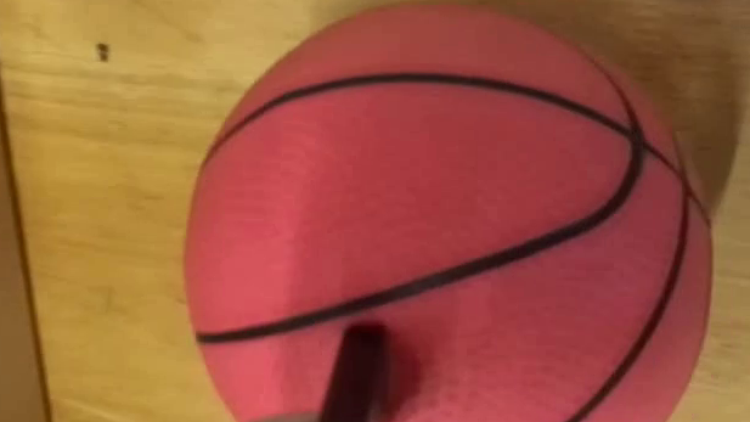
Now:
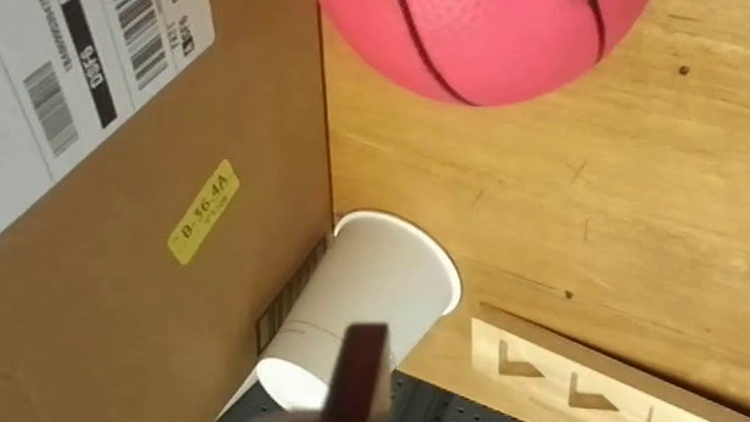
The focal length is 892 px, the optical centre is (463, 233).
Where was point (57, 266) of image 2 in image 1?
out of view
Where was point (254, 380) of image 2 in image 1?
out of view
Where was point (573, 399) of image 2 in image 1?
out of view
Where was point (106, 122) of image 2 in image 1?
out of view
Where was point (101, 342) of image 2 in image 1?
out of view
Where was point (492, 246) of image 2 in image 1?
out of view
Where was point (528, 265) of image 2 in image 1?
out of view
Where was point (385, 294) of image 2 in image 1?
out of view
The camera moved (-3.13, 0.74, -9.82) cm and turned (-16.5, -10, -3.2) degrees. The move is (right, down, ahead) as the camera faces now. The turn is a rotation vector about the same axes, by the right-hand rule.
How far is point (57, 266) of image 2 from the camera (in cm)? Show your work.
In image 1: out of view, so can't triangulate
Estimated depth ~ 32.5 cm
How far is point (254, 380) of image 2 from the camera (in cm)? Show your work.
In image 1: out of view, so can't triangulate
Estimated depth ~ 53.9 cm
